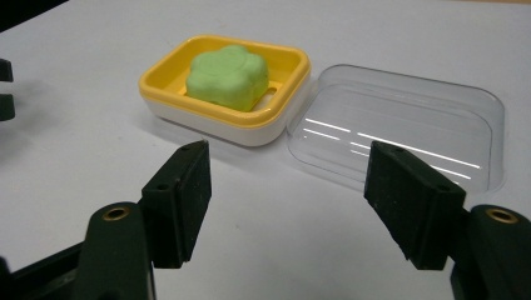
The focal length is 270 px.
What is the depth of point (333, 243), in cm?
15.6
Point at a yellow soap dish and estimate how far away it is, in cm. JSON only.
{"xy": [249, 128], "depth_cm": 18.4}
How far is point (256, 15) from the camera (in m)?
0.364
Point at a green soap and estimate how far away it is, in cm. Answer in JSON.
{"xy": [227, 80], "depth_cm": 19.6}
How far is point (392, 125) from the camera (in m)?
0.205
